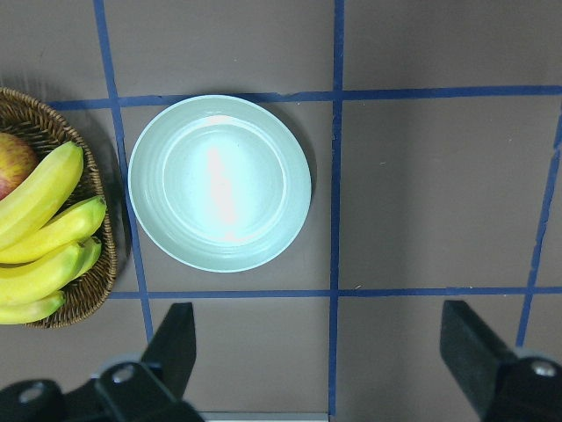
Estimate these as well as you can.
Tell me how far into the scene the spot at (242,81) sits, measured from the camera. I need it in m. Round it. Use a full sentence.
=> Measured from the camera, the spot at (242,81) is 0.43 metres away.
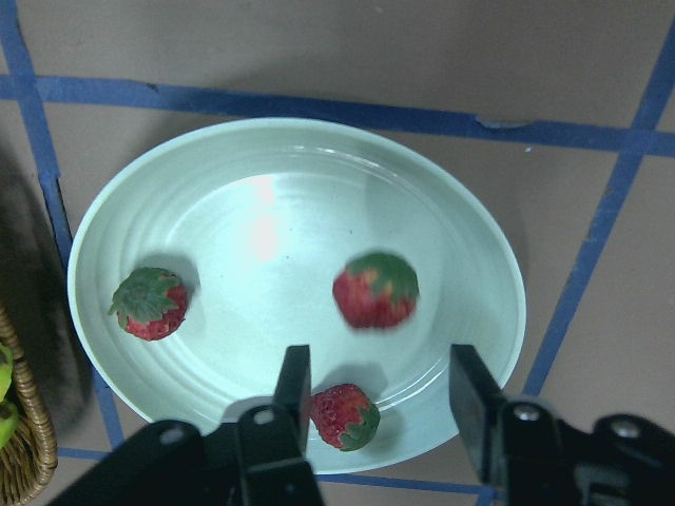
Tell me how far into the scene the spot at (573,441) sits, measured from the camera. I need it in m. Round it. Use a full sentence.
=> Measured from the camera, the spot at (573,441) is 0.11 metres away.
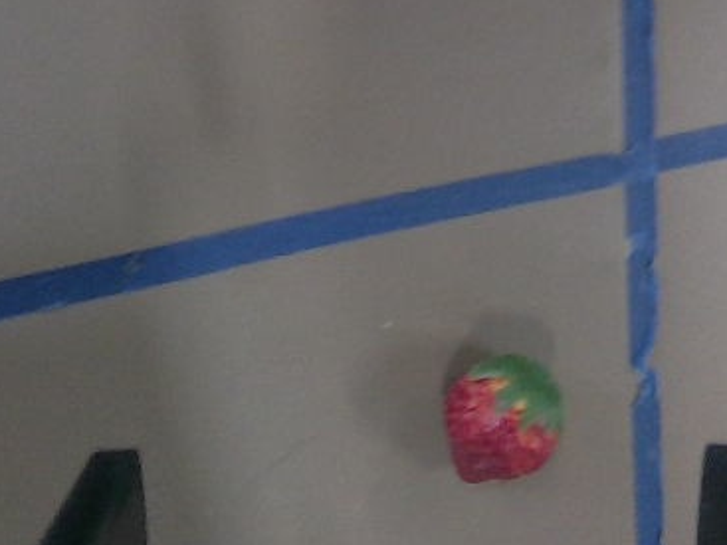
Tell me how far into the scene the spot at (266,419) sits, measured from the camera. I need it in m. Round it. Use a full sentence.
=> Measured from the camera, the spot at (266,419) is 0.25 metres away.
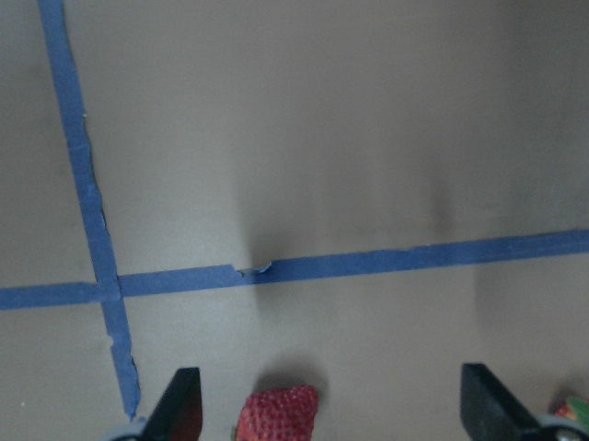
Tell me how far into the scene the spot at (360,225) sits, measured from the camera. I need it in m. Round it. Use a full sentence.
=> Measured from the camera, the spot at (360,225) is 0.17 metres away.
